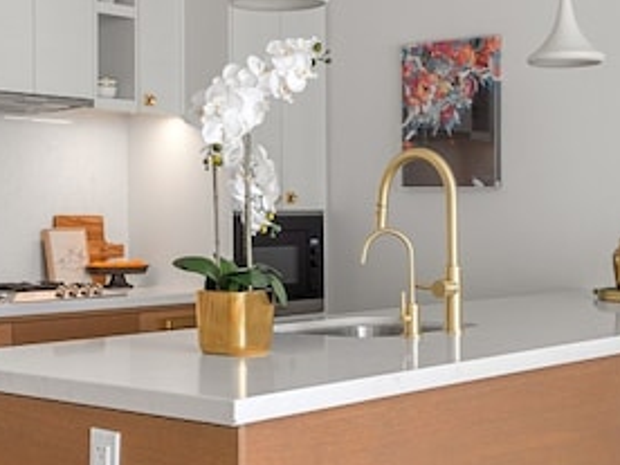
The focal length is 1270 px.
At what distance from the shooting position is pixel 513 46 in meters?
5.19

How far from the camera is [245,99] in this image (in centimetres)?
252

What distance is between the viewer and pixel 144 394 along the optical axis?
6.95ft

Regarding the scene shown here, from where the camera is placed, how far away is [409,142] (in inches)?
215

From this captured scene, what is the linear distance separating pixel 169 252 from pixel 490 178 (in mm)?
1401

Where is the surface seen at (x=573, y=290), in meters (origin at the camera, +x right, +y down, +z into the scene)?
(1.00, 0.22, 4.89)

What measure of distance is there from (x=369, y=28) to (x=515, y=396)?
10.0 feet

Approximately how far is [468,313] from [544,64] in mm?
885

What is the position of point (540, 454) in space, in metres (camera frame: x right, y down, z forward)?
(0.53, 0.51, 2.94)

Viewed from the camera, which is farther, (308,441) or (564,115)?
(564,115)

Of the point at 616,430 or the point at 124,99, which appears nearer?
the point at 616,430

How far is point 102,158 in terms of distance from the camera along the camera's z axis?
5.56m

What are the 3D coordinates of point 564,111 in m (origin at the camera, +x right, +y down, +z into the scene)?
(1.00, -0.48, 5.07)

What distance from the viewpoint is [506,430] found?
282 centimetres

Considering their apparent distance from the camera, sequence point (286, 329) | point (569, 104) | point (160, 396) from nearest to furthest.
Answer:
point (160, 396)
point (286, 329)
point (569, 104)

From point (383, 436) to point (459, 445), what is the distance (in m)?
0.30

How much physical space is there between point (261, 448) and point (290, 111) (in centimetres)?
361

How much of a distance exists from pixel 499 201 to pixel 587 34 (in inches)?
29.2

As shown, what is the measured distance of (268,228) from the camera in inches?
106

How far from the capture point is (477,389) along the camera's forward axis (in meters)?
2.71

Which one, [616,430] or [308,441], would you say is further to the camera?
[616,430]

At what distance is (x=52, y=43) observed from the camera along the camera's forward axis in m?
4.87

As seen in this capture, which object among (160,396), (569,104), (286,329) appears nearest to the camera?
(160,396)
